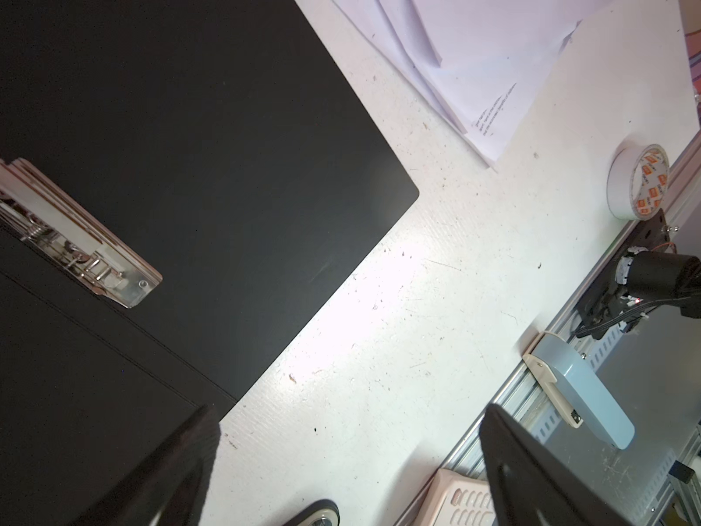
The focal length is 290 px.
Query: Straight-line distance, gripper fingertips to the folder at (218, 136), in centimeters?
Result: approximately 19.8 centimetres
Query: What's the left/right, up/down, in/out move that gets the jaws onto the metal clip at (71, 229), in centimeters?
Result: 15.4 centimetres left, 2.7 centimetres up, 9.8 centimetres forward
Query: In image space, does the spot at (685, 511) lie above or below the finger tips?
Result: below
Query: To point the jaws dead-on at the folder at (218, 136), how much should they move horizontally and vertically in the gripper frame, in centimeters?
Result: 8.7 centimetres left, 6.6 centimetres up
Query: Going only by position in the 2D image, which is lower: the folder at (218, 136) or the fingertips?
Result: the fingertips
